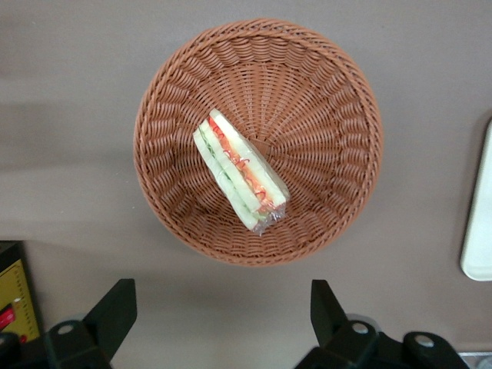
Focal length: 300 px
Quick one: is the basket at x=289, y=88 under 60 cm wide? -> Yes.
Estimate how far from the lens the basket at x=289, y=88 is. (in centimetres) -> Maybe 36.7 cm.
